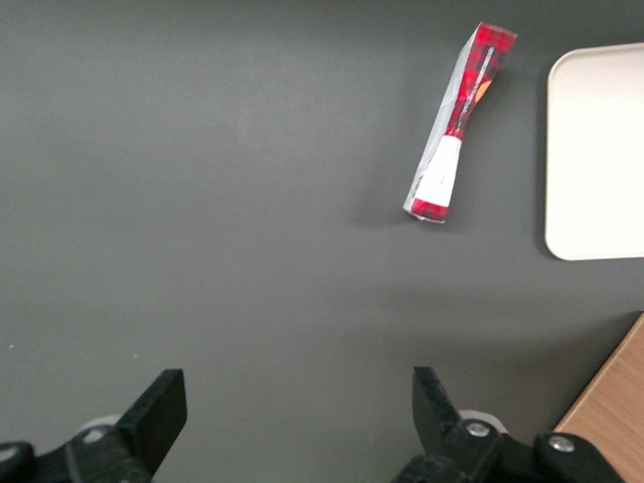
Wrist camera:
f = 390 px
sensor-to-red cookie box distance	0.406 meters
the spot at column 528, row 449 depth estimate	0.103 meters
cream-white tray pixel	column 601, row 151
